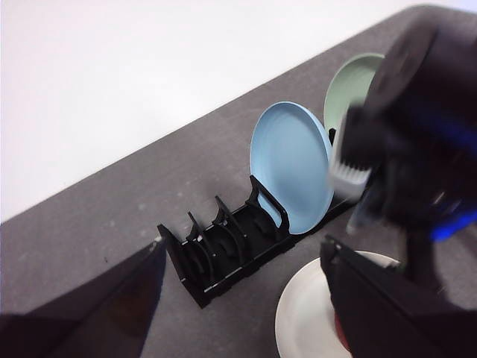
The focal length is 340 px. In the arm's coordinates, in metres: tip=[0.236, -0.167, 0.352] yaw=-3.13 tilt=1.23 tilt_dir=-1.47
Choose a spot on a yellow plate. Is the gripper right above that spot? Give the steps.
Yellow plate: pixel (302, 321)
Where the gripper would land: below the image
Offset right in the image ≈ -0.007 m
Offset up in the image ≈ 0.135 m
Image right, in the arm's axes = (cos(yaw), sin(yaw)) = (cos(-3.13), sin(-3.13)) = (-1.000, -0.012)
Image up, in the arm's axes = (-sin(yaw), cos(yaw)) = (0.012, -1.000)
Move = offset right × image right + offset up × image up = -0.007 × (-1.000, -0.012) + 0.135 × (0.012, -1.000) = (0.009, -0.135) m
New position = tip + move = (0.236, -0.167) + (0.009, -0.135) = (0.245, -0.302) m
Length of the move = √(0.009² + (-0.135)²) = 0.135 m
Lined up (within 0.02 m)? 0.135 ≥ 0.02, so no
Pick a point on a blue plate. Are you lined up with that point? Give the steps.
Blue plate: pixel (292, 166)
Where the gripper would land: below the image
Offset right in the image ≈ 0.019 m
Offset up in the image ≈ 0.341 m
Image right, in the arm's axes = (cos(yaw), sin(yaw)) = (cos(-3.13), sin(-3.13)) = (-1.000, -0.012)
Image up, in the arm's axes = (-sin(yaw), cos(yaw)) = (0.012, -1.000)
Move = offset right × image right + offset up × image up = 0.019 × (-1.000, -0.012) + 0.341 × (0.012, -1.000) = (-0.015, -0.341) m
New position = tip + move = (0.236, -0.167) + (-0.015, -0.341) = (0.221, -0.508) m
Length of the move = √((-0.015)² + (-0.341)²) = 0.341 m
Lined up (within 0.02 m)? 0.341 ≥ 0.02, so no
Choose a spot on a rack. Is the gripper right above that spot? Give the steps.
Rack: pixel (224, 247)
Where the gripper would land: below the image
Offset right in the image ≈ -0.115 m
Offset up in the image ≈ 0.266 m
Image right, in the arm's axes = (cos(yaw), sin(yaw)) = (cos(-3.13), sin(-3.13)) = (-1.000, -0.012)
Image up, in the arm's axes = (-sin(yaw), cos(yaw)) = (0.012, -1.000)
Move = offset right × image right + offset up × image up = -0.115 × (-1.000, -0.012) + 0.266 × (0.012, -1.000) = (0.118, -0.265) m
New position = tip + move = (0.236, -0.167) + (0.118, -0.265) = (0.354, -0.432) m
Length of the move = √(0.118² + (-0.265)²) = 0.290 m
Lined up (within 0.02 m)? 0.290 ≥ 0.02, so no
